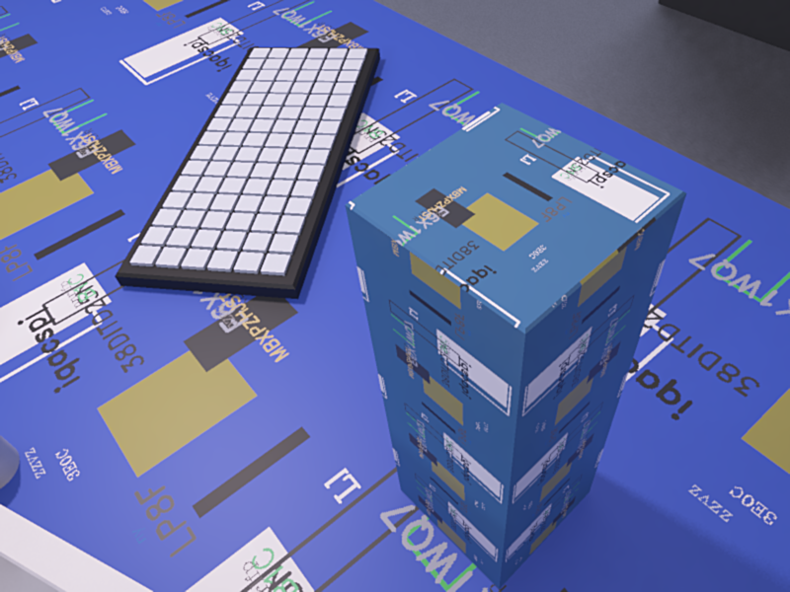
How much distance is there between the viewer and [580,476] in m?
0.294

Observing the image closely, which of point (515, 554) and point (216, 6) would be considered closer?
point (515, 554)

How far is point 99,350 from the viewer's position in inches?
16.64

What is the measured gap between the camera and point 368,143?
54.1 cm

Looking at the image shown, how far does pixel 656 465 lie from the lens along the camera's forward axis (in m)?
0.340

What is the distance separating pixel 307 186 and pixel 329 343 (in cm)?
13.6

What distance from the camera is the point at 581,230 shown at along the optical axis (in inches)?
6.90

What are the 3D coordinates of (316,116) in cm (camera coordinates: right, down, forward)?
(-6.5, -14.9, 54.3)

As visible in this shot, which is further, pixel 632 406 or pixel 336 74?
pixel 336 74

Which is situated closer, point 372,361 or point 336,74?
point 372,361

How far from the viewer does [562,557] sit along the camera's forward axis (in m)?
0.314

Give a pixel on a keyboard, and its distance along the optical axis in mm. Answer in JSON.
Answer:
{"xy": [257, 177], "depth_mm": 498}

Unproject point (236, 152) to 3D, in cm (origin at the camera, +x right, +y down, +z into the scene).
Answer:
(-12.7, -11.5, 52.3)

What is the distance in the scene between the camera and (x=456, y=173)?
0.195 m

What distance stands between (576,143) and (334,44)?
20.05 inches

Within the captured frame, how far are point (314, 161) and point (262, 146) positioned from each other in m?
0.052

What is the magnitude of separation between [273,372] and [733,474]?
0.259 metres

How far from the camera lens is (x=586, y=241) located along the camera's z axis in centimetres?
17.2
